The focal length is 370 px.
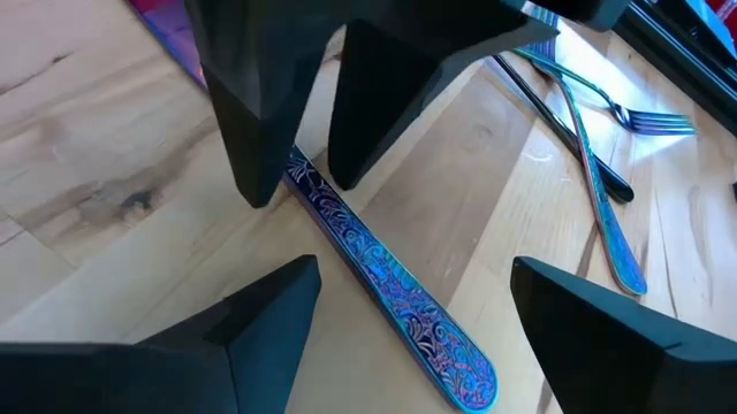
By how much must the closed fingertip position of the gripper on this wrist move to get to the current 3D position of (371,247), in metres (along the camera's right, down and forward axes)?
(-0.010, -0.007, 0.011)

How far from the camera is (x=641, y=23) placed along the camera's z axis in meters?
0.331

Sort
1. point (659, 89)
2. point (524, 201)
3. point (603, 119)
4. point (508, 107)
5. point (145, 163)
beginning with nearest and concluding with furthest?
point (145, 163), point (524, 201), point (508, 107), point (603, 119), point (659, 89)

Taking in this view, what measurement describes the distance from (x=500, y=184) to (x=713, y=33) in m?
0.368

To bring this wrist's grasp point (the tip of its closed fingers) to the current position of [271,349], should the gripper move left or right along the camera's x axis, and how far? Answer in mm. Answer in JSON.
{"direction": "left", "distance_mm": 33}

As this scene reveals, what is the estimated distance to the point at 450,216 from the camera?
5.75 inches

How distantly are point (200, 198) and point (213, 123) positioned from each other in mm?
28

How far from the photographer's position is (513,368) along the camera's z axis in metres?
0.126

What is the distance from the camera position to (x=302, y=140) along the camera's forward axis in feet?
0.439

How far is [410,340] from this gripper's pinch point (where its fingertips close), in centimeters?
2.0

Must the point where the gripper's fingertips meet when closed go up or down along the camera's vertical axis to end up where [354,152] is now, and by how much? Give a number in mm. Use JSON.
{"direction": "up", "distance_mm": 37}

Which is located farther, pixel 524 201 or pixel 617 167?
pixel 617 167

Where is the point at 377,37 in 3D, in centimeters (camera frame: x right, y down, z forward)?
(0.2, -5.0, 10.7)

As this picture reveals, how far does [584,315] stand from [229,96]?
0.279 feet

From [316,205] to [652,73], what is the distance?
0.371m

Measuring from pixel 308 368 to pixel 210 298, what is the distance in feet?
0.104

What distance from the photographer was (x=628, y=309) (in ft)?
0.234

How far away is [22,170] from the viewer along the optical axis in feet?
0.299

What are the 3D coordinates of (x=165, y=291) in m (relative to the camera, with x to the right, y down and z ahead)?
(-0.052, 0.020, 0.092)

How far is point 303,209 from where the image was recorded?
0.395 feet

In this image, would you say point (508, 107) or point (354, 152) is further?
point (508, 107)

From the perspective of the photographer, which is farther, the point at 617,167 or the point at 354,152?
the point at 617,167

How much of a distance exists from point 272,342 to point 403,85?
0.247 ft

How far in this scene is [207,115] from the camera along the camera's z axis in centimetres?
12.1

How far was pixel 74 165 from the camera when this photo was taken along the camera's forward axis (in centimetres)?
9.7

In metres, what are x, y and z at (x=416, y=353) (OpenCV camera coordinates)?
(0.013, 0.043, 0.111)

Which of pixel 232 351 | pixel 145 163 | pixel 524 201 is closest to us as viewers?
pixel 232 351
